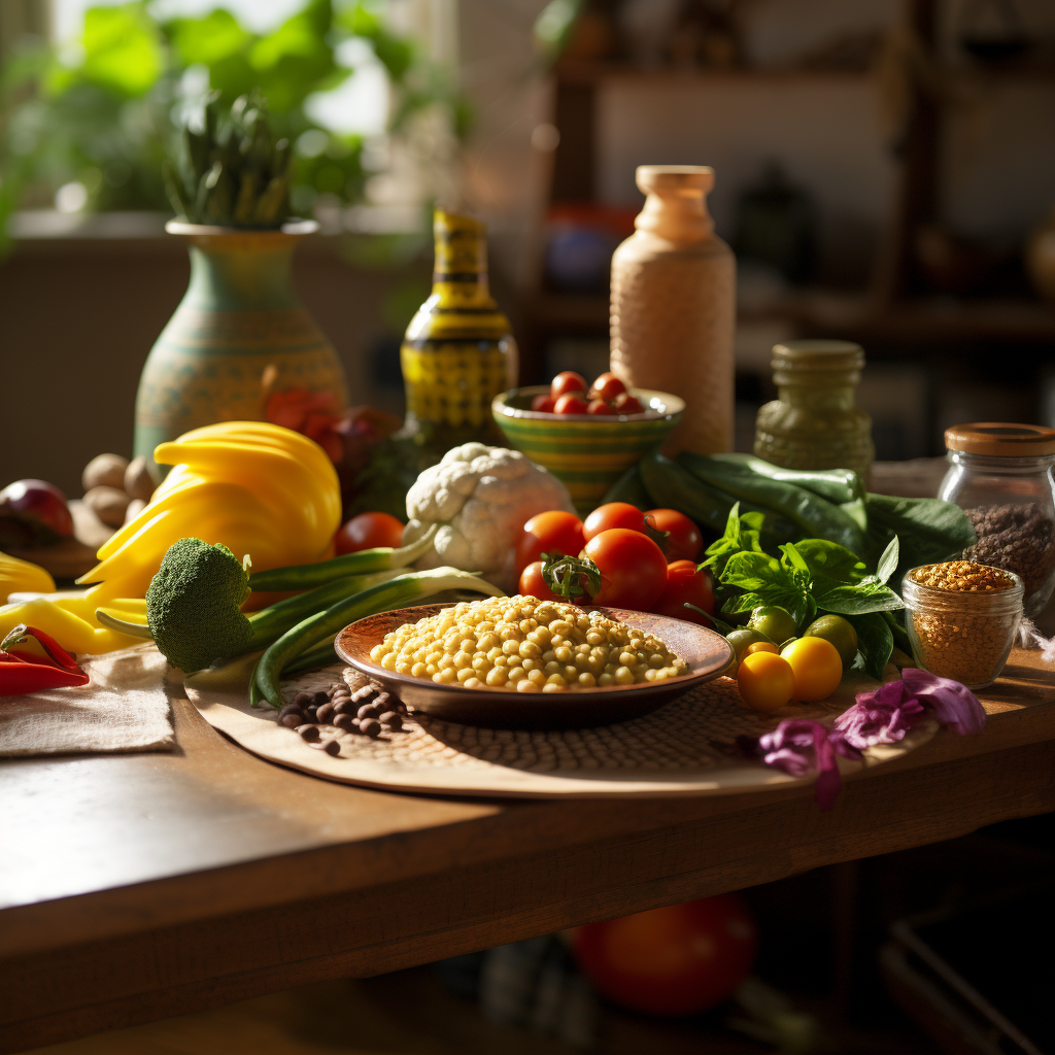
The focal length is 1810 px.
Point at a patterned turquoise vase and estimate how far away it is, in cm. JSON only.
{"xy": [232, 337], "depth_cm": 131.3}
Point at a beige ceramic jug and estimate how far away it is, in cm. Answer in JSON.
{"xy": [677, 306], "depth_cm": 130.4}
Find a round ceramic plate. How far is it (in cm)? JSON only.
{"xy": [540, 703], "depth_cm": 93.7}
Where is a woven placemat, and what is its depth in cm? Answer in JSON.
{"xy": [535, 755], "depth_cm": 93.7}
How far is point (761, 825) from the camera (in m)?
0.975
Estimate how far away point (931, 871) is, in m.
1.660
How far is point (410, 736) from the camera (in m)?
0.966
